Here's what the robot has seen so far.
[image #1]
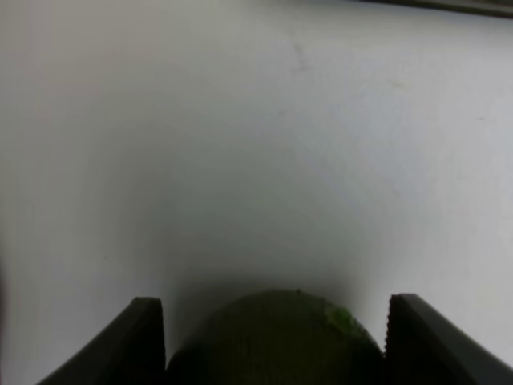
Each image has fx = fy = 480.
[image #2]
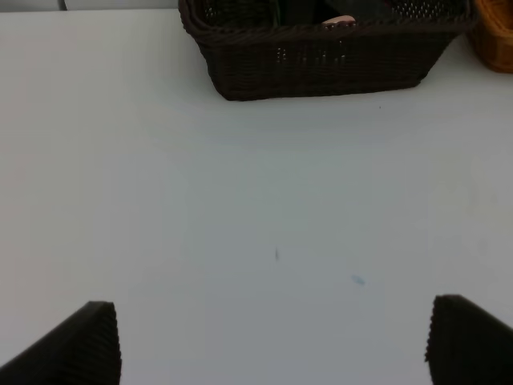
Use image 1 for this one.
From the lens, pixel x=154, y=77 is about 12.7 cm away.
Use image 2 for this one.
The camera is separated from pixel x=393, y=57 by 50.5 cm.
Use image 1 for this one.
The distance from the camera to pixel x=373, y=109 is 12.8 cm.
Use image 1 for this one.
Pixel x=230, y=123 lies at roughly 13.0 cm from the camera.
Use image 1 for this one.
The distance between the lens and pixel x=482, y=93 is 12.7 cm.
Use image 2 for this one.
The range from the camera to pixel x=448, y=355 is 11.2 cm.
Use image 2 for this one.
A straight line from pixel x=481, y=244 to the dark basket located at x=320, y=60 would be 23.4 cm long.
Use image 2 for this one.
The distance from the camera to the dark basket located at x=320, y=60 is 49.1 cm.
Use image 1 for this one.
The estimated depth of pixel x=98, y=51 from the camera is 12.5 cm.
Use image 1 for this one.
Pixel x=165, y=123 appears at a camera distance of 13.0 cm.
